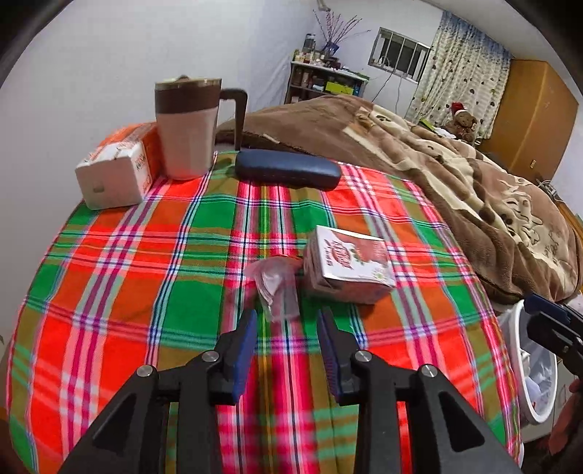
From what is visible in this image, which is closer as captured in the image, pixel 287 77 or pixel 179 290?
pixel 179 290

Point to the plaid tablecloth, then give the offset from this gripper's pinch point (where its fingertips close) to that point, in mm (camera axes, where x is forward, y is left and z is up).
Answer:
[146, 292], offset (27, 118, 5)

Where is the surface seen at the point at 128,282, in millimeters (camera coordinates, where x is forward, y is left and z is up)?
(158, 139, -23)

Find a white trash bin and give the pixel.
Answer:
(536, 368)

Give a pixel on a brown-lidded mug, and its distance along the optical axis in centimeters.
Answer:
[188, 127], 21.4 centimeters

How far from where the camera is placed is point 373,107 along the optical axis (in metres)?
1.120

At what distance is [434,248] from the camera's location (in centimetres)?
26.4

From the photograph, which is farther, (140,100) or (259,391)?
(140,100)

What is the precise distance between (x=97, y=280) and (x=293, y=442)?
8.23 inches

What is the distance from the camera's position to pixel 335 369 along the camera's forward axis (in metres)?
0.077

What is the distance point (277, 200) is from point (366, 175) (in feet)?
0.616

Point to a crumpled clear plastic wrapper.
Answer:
(278, 288)

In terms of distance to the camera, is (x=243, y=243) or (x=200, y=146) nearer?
(x=243, y=243)

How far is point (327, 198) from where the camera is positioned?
28.6 centimetres

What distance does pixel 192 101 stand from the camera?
19.3 cm

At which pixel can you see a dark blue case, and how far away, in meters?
(288,169), 0.281 meters

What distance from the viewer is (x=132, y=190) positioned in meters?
0.202

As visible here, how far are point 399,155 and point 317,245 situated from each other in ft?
1.819

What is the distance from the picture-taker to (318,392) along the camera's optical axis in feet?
0.447

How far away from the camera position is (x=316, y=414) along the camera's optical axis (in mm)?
125

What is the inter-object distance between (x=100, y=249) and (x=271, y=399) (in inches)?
8.38

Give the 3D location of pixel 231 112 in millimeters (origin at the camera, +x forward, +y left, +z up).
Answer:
(1225, 382, 949)
